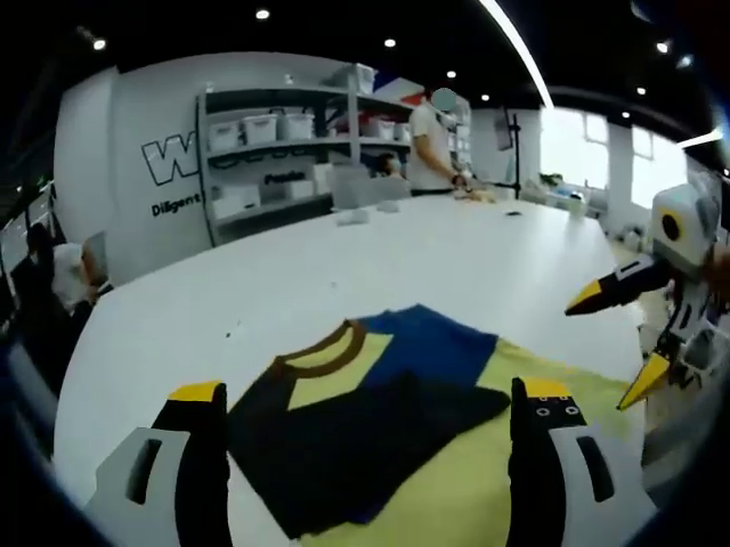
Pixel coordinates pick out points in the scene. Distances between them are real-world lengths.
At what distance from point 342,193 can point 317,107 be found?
152.5 centimetres

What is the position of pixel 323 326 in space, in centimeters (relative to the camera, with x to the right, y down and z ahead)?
(-7.2, 8.2, 36.1)

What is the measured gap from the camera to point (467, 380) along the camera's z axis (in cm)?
24.7

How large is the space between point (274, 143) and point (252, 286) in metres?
1.741

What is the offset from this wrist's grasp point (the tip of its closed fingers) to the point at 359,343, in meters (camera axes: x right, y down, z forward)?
(-0.011, 0.044, 0.192)

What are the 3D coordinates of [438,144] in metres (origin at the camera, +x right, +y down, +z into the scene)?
(0.504, -0.948, 1.555)

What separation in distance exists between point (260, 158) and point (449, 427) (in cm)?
276.4

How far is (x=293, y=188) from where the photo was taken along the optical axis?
2164mm

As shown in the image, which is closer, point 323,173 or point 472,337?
point 472,337

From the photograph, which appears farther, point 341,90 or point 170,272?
point 341,90

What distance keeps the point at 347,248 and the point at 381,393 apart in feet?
1.571

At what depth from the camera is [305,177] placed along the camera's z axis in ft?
8.761

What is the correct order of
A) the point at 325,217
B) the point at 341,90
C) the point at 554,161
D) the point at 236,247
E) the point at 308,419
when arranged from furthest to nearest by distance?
the point at 554,161 → the point at 341,90 → the point at 325,217 → the point at 236,247 → the point at 308,419

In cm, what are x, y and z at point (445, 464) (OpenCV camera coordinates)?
(6.7, 17.1, 15.8)

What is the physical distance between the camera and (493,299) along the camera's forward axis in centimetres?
40.0

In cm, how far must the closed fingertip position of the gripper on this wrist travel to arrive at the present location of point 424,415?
13.9

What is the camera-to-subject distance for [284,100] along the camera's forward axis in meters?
1.932

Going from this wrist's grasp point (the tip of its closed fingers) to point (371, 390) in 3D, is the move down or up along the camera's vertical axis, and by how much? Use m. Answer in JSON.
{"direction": "down", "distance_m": 0.079}

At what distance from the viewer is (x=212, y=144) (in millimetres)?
1417

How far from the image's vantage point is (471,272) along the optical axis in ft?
1.639

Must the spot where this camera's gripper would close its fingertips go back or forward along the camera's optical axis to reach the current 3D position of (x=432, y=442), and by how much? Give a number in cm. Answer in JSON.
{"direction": "forward", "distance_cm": 5.6}

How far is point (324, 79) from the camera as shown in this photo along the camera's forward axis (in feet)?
7.631

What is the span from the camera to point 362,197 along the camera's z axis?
1.327 m

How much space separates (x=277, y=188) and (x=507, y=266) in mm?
2561

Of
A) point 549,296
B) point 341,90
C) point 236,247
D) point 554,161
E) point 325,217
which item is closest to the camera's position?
point 549,296

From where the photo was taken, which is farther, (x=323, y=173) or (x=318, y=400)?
(x=323, y=173)

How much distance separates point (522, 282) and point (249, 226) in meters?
2.459
